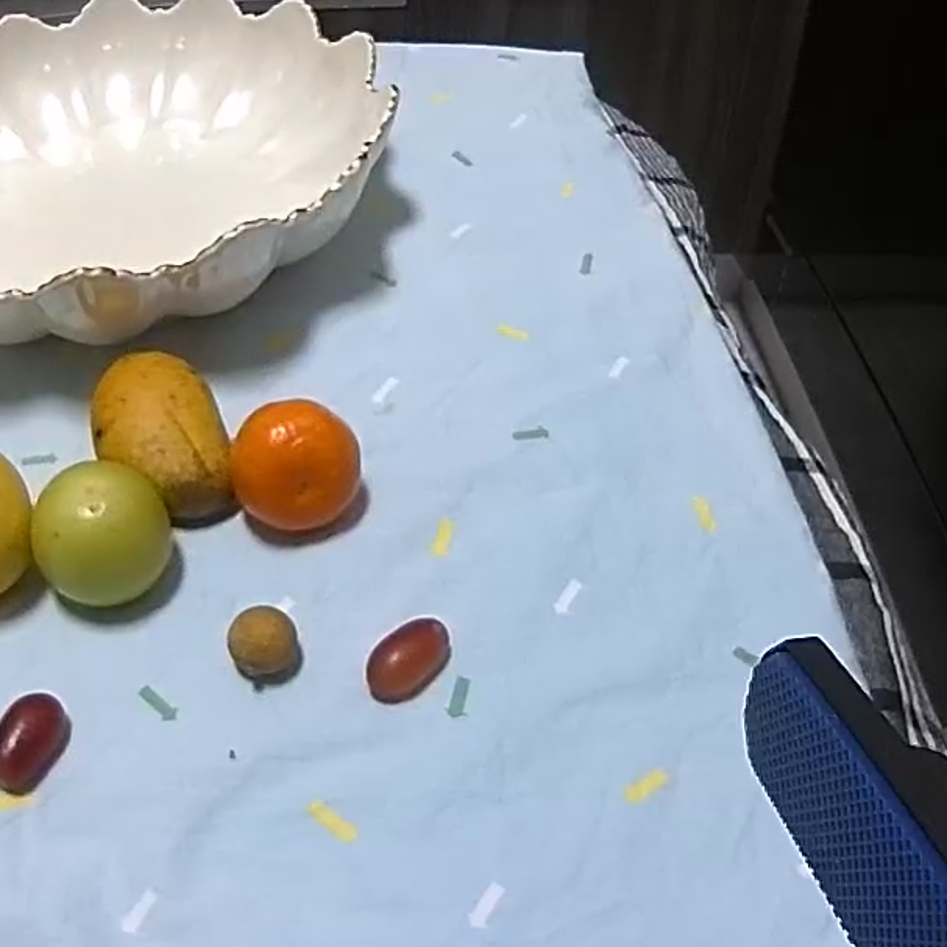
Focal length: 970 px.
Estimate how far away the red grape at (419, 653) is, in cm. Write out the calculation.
Actual size ≈ 3.0 cm
Opposite edges: (367, 688), (449, 633)
Apparent size = sqrt((449 - 367)^2 + (688 - 633)^2) = 99 px
Distance from the camera = focal length * actual size / apparent size = 970 * 3.0 / 99 = 29.4 cm
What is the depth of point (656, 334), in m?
0.396
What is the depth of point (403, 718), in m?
0.281
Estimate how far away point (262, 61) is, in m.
0.520
